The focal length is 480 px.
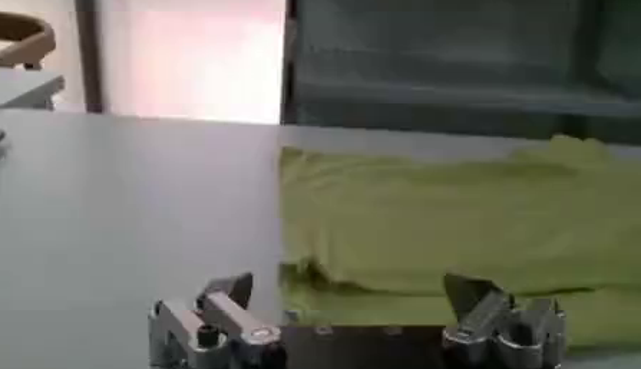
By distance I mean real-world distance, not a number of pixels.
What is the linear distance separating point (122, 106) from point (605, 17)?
5.360ft

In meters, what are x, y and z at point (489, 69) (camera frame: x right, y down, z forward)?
(0.498, -0.339, 1.380)

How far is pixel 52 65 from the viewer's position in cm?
167.1

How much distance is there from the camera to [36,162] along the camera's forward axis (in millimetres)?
436

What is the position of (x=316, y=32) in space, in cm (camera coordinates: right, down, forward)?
(-1.4, -46.2, 142.2)

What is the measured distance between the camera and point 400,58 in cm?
142.3

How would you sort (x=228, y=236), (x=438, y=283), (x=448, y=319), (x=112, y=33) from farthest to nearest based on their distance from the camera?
(x=112, y=33), (x=228, y=236), (x=438, y=283), (x=448, y=319)

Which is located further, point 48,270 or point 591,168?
point 591,168

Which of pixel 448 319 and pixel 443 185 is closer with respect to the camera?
pixel 448 319

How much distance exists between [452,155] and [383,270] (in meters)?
0.26

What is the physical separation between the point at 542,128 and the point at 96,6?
1554 millimetres

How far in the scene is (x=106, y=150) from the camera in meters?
0.48

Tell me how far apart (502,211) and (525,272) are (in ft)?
0.32

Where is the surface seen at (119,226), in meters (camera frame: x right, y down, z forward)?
(-0.148, 0.030, 0.348)

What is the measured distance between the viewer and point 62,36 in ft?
5.34

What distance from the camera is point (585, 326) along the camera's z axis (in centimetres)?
28.3

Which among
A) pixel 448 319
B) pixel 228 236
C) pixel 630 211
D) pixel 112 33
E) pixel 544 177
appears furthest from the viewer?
pixel 112 33

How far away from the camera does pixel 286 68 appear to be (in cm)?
100.4

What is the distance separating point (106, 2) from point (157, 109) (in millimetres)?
396

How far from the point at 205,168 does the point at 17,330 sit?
23.1cm

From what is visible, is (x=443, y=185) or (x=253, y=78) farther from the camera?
(x=253, y=78)

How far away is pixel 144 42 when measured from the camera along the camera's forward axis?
5.348ft

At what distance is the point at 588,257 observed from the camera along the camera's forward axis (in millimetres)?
349
